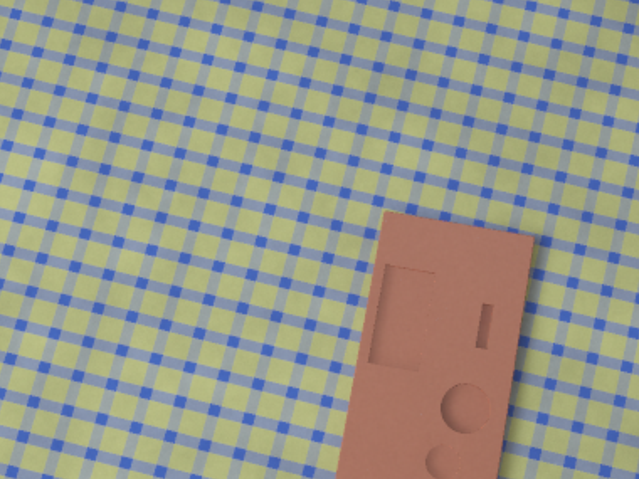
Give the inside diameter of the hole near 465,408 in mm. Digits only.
29
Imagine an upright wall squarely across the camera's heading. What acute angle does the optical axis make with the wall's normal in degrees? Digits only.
76
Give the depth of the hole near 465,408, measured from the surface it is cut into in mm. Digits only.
5
